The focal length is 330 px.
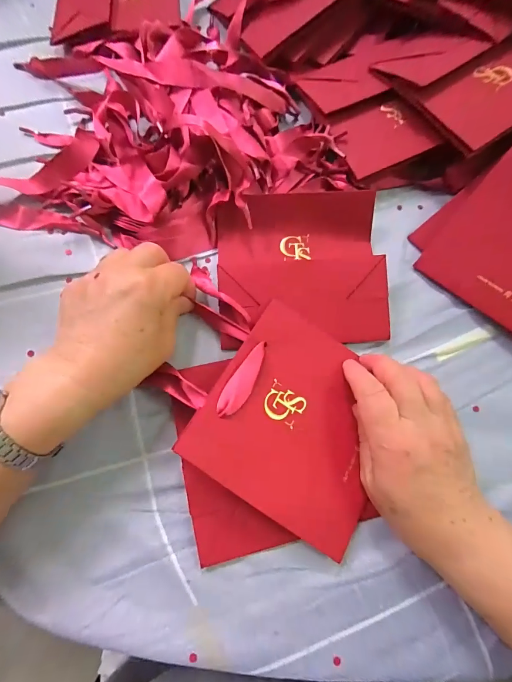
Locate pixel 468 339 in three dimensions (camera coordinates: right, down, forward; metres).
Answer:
(0.183, -0.001, 0.283)

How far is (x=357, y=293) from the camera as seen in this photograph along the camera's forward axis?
0.889 feet

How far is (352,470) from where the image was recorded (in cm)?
24.5

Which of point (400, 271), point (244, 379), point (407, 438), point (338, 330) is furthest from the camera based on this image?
point (400, 271)

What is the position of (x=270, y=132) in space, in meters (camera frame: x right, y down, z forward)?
(0.015, -0.209, 0.329)

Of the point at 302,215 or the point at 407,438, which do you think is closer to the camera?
the point at 407,438

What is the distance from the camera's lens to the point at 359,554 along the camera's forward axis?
0.235 metres

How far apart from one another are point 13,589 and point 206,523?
0.424 feet

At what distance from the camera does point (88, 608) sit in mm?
217

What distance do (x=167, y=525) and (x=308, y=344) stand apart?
0.566ft

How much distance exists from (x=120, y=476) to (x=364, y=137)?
36.4cm

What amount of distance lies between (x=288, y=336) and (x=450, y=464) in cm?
14.1

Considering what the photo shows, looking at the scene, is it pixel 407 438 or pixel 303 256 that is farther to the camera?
pixel 303 256

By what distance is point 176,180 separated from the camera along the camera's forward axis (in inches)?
10.83

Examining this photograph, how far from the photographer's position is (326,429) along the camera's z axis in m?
0.251

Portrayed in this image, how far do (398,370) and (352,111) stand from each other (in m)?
0.260

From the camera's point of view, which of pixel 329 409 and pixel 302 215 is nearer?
pixel 329 409

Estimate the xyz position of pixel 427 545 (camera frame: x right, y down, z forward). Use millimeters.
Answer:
(109, 131, 210)

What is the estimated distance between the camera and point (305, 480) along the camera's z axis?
0.236m

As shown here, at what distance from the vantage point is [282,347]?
264 millimetres

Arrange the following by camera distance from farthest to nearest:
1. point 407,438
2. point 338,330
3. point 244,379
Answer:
point 338,330 → point 244,379 → point 407,438

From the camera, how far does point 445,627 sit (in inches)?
8.89

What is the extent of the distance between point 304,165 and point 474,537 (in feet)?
1.045
